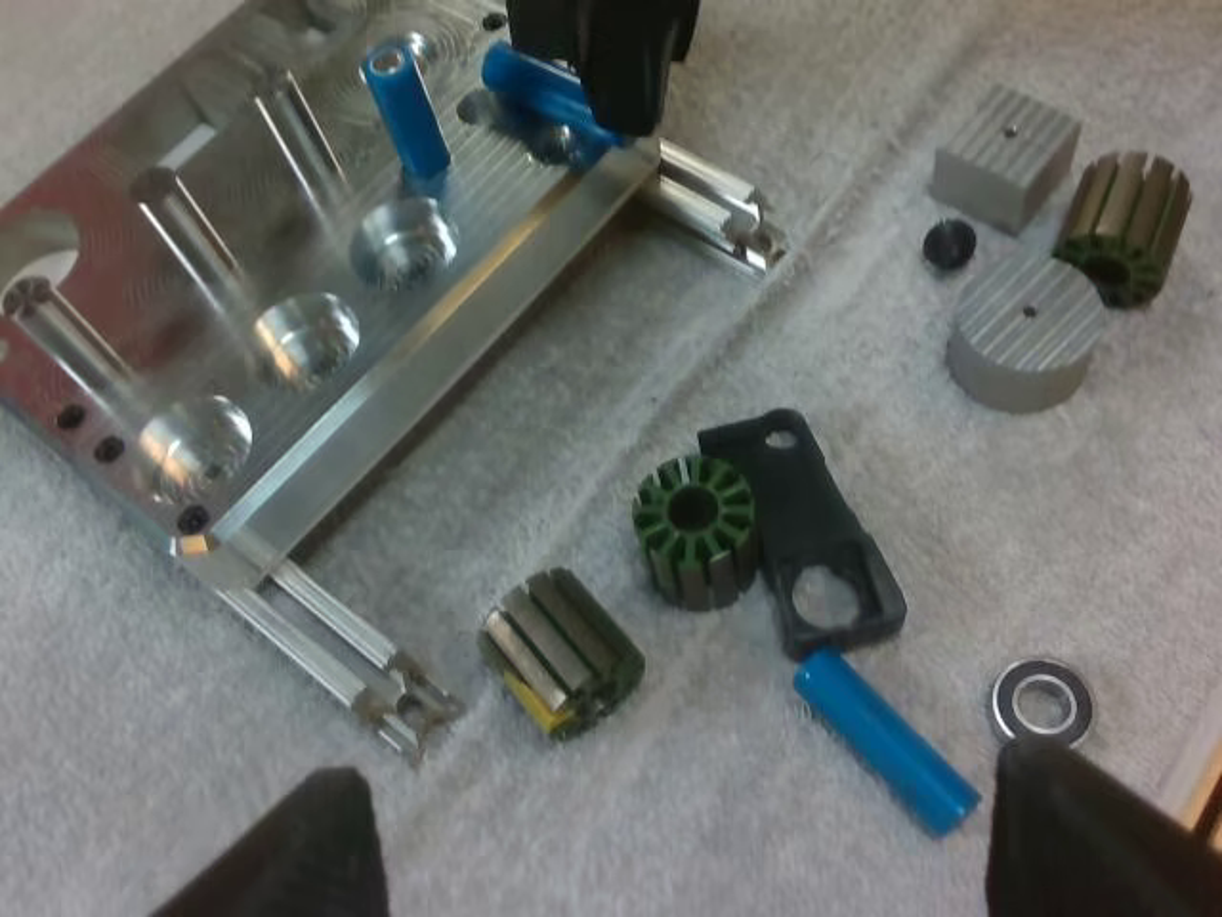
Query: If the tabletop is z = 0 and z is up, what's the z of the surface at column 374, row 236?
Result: approximately 0.056 m
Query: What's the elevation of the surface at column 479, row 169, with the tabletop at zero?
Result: approximately 0.057 m
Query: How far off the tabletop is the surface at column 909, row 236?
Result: approximately 0.000 m
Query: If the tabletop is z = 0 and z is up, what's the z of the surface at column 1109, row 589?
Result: approximately 0.000 m
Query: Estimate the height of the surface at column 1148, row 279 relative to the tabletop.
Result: approximately 0.020 m
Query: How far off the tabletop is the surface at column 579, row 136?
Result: approximately 0.058 m
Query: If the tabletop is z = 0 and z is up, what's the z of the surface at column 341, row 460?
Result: approximately 0.039 m
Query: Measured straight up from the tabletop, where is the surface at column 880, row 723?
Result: approximately 0.015 m
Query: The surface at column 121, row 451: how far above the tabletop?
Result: approximately 0.057 m
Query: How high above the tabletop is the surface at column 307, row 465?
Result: approximately 0.049 m
